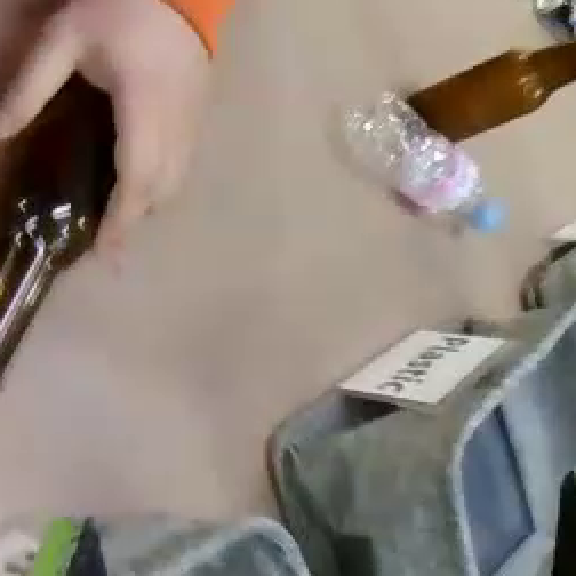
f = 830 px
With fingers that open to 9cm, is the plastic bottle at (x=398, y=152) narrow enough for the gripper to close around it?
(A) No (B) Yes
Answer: B
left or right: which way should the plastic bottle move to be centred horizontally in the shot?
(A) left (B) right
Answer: A
